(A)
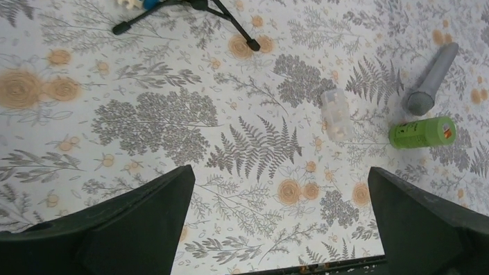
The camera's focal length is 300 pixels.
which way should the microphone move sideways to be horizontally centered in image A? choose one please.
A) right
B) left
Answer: B)
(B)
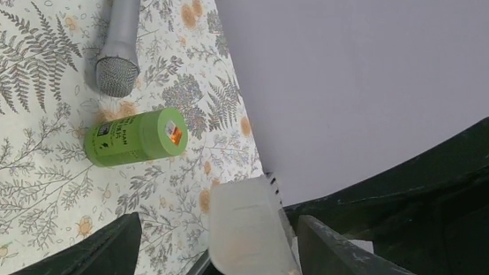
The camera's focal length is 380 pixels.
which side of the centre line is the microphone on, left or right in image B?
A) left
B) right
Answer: A)
